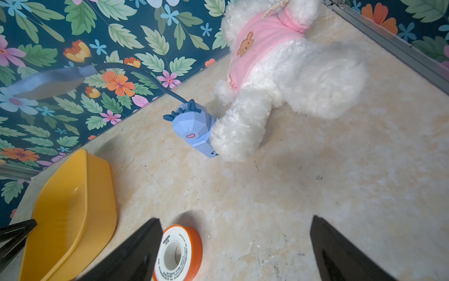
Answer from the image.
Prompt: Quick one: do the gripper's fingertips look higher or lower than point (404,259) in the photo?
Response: Higher

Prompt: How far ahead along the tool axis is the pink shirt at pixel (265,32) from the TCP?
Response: Around 205 mm

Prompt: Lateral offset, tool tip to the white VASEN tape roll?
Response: Left by 82 mm

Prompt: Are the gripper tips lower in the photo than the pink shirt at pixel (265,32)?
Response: Yes

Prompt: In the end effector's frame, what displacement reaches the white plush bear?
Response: Right by 60 mm, up by 71 mm, forward by 140 mm

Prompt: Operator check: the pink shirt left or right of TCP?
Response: Right

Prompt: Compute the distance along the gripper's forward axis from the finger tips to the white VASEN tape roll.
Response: Around 58 mm

